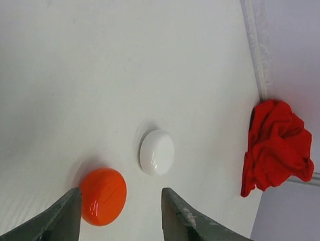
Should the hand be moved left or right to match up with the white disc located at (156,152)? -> Right!
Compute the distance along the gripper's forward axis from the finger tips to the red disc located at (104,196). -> I'd say 3.0 cm.
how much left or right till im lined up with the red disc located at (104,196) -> It's 1.4 cm to the left.
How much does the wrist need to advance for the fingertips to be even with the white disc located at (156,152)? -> The white disc located at (156,152) is 9.2 cm ahead.
